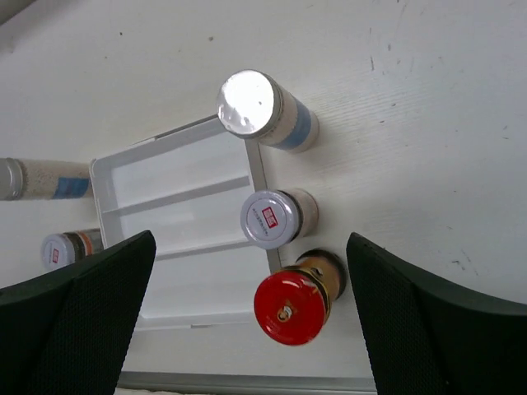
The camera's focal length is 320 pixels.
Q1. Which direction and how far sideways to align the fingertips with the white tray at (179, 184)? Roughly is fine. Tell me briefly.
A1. 120 mm to the left, roughly.

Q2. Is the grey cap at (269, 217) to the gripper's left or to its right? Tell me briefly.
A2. Right, as far as I can tell.

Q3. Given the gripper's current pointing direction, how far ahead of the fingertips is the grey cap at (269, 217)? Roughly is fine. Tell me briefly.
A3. 114 mm forward.

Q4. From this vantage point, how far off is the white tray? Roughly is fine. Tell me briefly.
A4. It's 480 mm away.

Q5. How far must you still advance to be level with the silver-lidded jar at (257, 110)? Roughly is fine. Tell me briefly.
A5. 148 mm.

